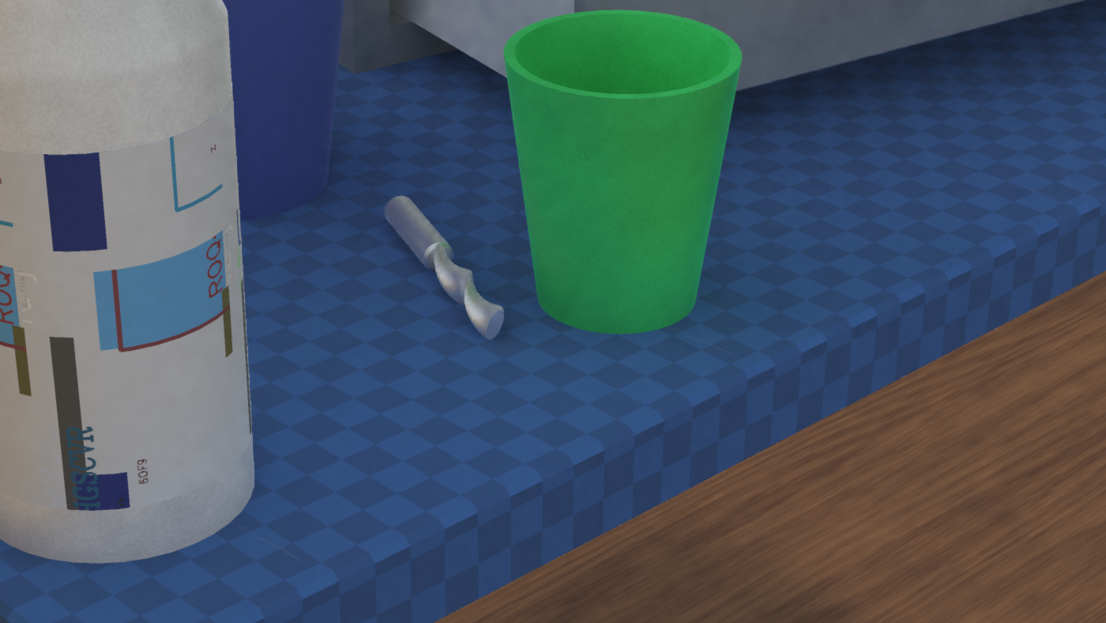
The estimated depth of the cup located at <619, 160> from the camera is 63.5 cm.
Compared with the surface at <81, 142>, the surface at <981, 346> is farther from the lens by 150.5 cm.
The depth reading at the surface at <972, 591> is 169.4 cm.
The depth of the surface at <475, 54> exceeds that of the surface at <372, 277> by 11.3 cm.
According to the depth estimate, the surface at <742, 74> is 78.2 cm from the camera.
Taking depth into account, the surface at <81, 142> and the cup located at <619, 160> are 17.1 cm apart.
